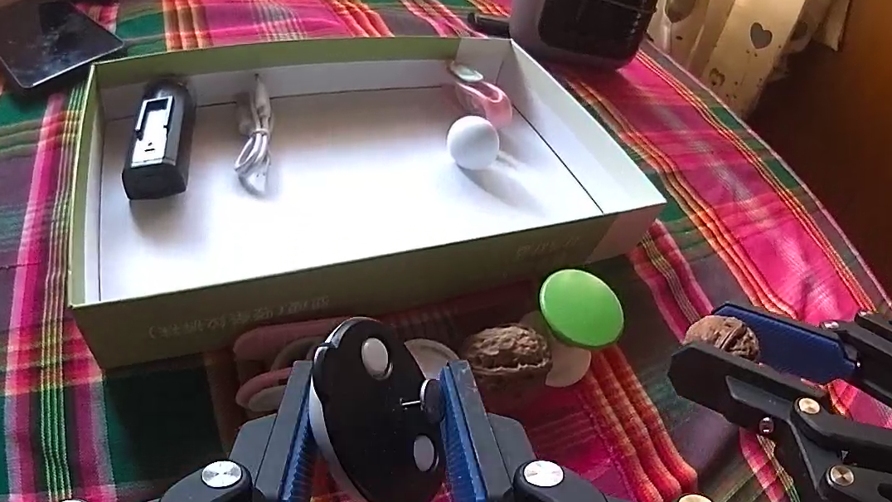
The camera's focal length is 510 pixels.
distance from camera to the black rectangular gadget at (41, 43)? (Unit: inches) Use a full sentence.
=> From where the picture was taken, the black rectangular gadget at (41, 43) is about 10in away.
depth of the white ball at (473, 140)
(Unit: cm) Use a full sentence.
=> Measured from the camera, the white ball at (473, 140) is 24cm away.
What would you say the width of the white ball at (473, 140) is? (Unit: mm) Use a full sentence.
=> The white ball at (473, 140) has a width of 25mm.
